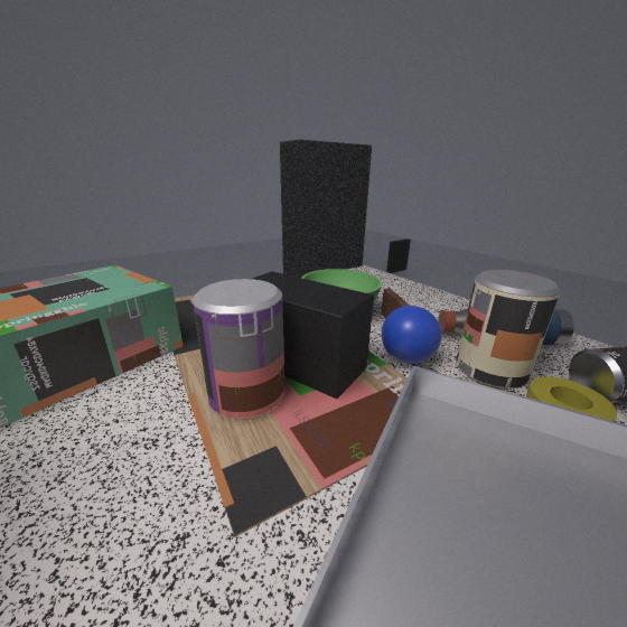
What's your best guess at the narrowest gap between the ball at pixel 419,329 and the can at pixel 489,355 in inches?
0.9in

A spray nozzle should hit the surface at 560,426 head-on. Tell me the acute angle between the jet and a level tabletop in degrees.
0 deg

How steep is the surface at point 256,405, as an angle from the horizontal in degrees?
90 deg

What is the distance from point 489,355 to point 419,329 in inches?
2.9in

